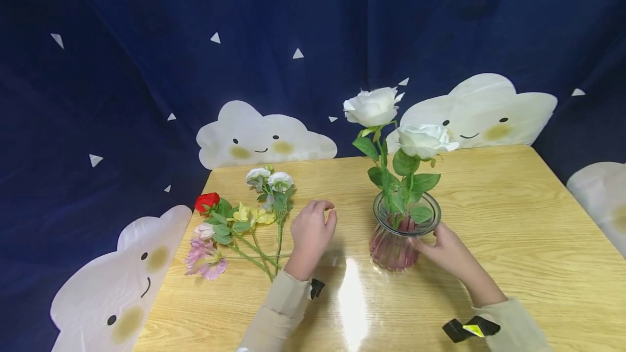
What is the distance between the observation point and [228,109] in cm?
62.9

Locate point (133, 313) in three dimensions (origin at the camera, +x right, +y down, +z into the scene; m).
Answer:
(-0.378, 0.327, 0.501)

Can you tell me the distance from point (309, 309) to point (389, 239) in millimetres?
237

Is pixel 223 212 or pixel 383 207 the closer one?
pixel 383 207

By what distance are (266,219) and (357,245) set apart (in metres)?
0.25

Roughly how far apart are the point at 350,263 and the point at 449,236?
246mm

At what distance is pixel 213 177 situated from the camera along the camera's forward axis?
808 mm

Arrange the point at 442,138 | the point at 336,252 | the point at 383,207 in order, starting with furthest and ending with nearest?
1. the point at 336,252
2. the point at 383,207
3. the point at 442,138

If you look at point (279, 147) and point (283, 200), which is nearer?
point (283, 200)

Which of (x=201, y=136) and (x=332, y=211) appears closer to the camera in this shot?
(x=332, y=211)

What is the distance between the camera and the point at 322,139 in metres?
0.69

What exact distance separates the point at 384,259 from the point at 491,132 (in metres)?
0.49

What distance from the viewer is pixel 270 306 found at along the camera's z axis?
0.34 m

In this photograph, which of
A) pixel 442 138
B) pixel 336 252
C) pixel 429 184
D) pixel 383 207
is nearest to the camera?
pixel 442 138

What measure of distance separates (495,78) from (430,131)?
1.186 feet

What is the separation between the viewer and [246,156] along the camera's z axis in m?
0.77

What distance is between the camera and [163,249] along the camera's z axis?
59.0cm

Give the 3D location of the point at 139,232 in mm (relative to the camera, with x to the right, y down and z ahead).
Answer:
(-373, 139, 511)

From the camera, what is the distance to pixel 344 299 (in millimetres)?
497

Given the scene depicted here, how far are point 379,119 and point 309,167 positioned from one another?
470 millimetres

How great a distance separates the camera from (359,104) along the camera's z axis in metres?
0.31

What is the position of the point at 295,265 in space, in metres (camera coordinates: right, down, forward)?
(-0.023, 0.157, 0.367)

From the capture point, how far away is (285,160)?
2.562 feet
